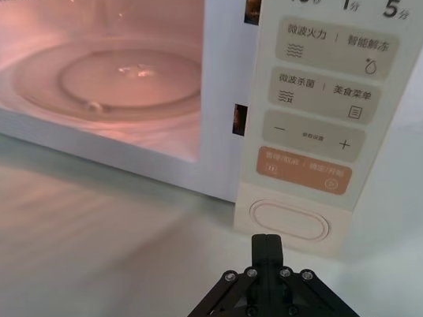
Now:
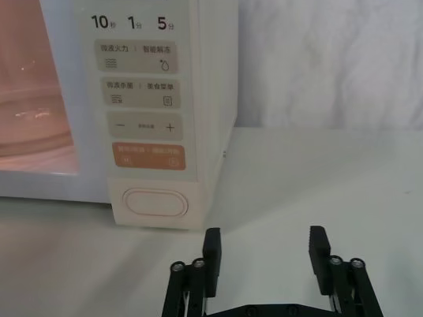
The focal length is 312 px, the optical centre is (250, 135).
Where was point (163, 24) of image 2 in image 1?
[393, 10]
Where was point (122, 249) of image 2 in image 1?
[238, 261]
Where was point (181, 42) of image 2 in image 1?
[408, 39]
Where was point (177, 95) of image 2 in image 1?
[372, 107]
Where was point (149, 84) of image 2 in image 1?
[338, 87]
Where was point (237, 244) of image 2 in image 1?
[370, 283]
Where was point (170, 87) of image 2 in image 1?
[367, 96]
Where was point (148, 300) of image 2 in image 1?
out of view
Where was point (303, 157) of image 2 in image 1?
out of view
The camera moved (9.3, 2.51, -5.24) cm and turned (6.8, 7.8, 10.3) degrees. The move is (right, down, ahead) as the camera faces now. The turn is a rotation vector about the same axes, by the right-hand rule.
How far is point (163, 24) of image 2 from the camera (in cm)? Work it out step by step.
Match in image 1: (393, 10)
Lens distortion: small
Corrected for the turn = (393, 10) rotated by (-6.8, -7.8, -10.3) degrees = (321, 38)
Shift in x = 321 - 163 = 158 px
Pixels from centre = 321 - 250 = 71 px
Depth = (focal length · move right - pixels from centre · move ahead) / shift = (312 · 9.3 - 71 · (-5.24)) / 158 = (2901.6 - (-372.04)) / 158 = 3273.64 / 158 = 20.7 cm
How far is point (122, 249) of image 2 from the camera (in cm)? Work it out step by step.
Match in image 1: (238, 261)
Lens distortion: small
Corrected for the turn = (238, 261) rotated by (-6.8, -7.8, -10.3) degrees = (221, 312)
Shift in x = 221 - 122 = 99 px
Pixels from centre = 221 - 250 = -29 px
Depth = (focal length · move right - pixels from centre · move ahead) / shift = (312 · 9.3 - (-29) · (-5.24)) / 99 = (2901.6 - 151.96) / 99 = 2749.64 / 99 = 27.8 cm
